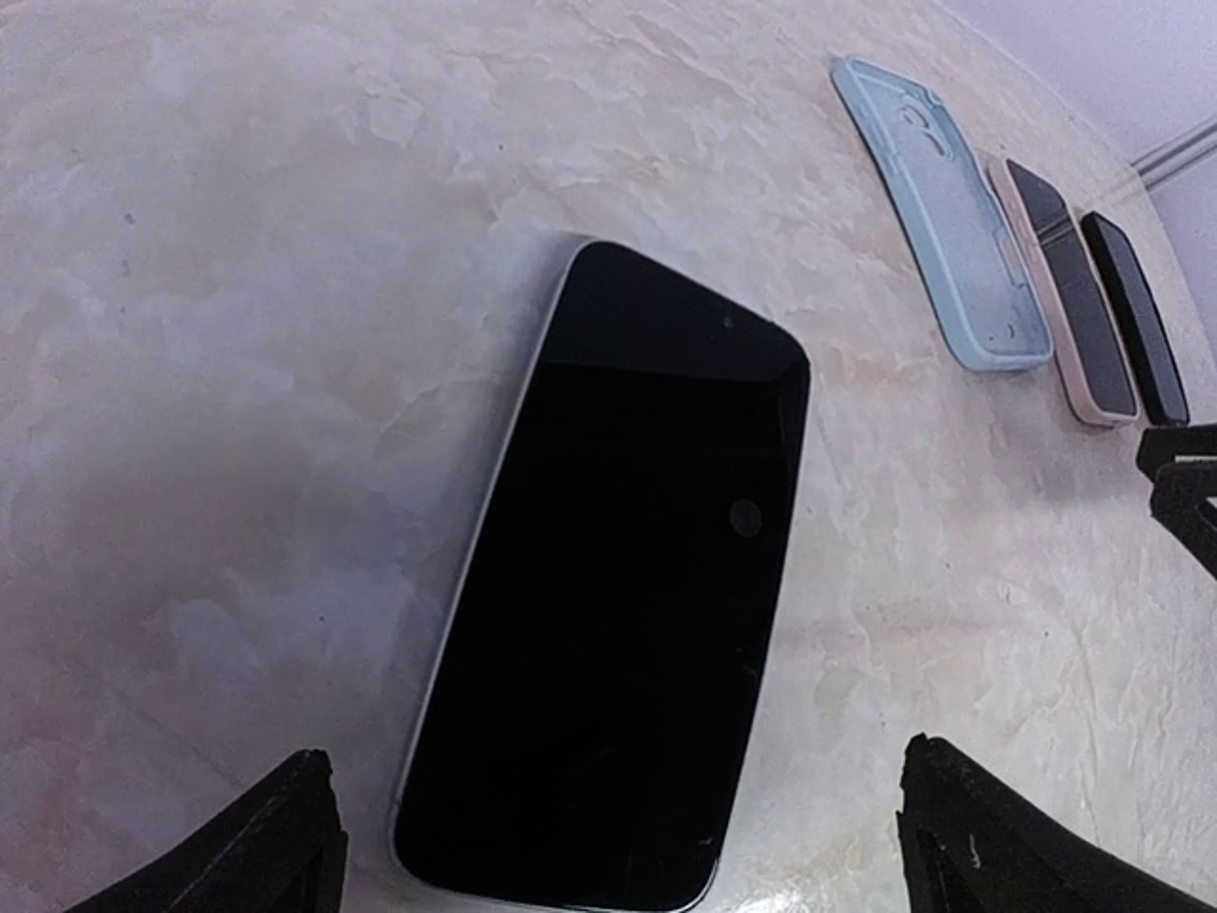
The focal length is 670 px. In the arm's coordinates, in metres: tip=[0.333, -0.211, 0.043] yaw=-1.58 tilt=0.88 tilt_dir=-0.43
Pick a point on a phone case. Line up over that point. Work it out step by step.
Phone case: at (982, 295)
Where the gripper would land: (552, 769)
Gap right in the picture ≈ 0.189 m
Gap up in the picture ≈ 0.159 m
Picture right, in the arm's axes = (cos(yaw), sin(yaw)) = (cos(-1.58), sin(-1.58)) = (-0.009, -1.000)
Picture up, in the arm's axes = (-sin(yaw), cos(yaw)) = (1.000, -0.009)
Move = gap right × picture right + gap up × picture up = 0.189 × (-0.009, -1.000) + 0.159 × (1.000, -0.009) = (0.157, -0.190) m
Target = tip + move = (0.333, -0.211) + (0.157, -0.190) = (0.490, -0.401) m
Length of the move = √(0.157² + (-0.190)²) = 0.246 m
Lined up before moving (within 0.02 m)? 0.246 ≥ 0.02, so no
